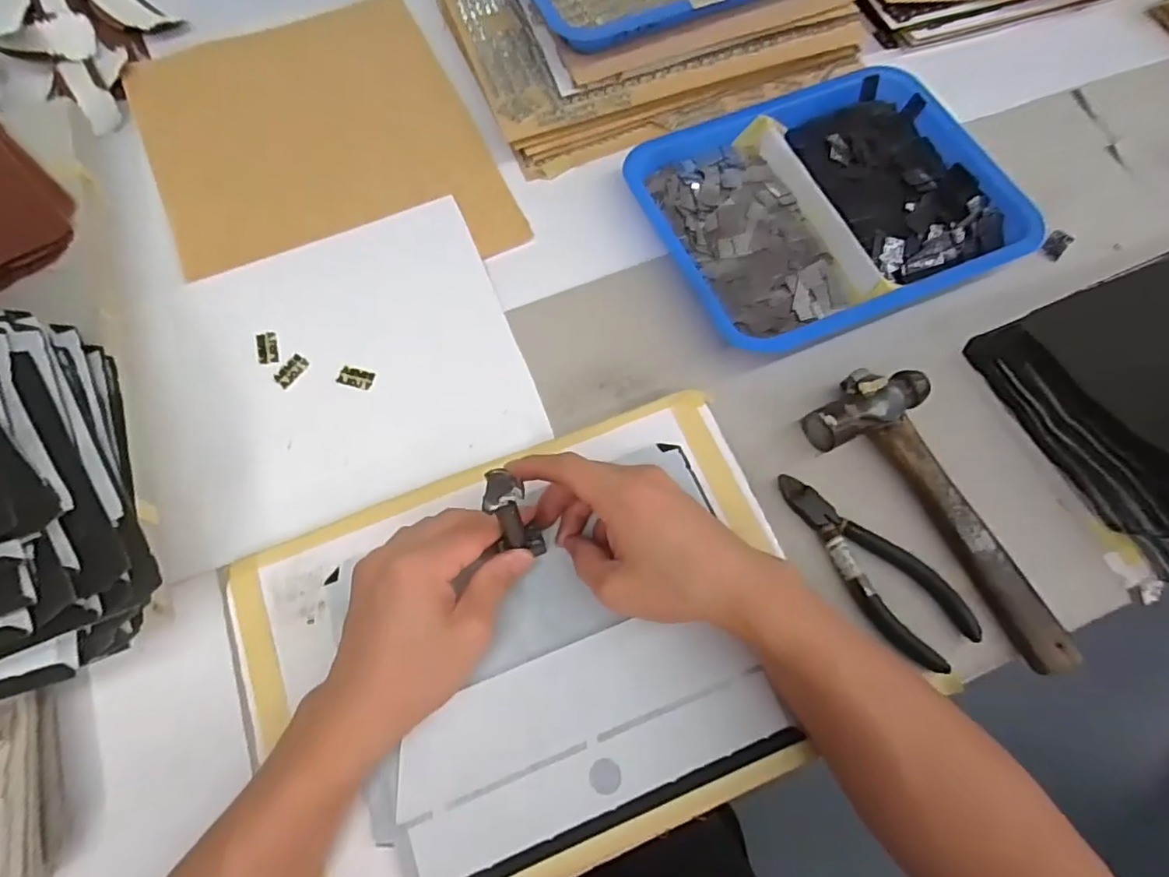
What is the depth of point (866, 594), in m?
0.397
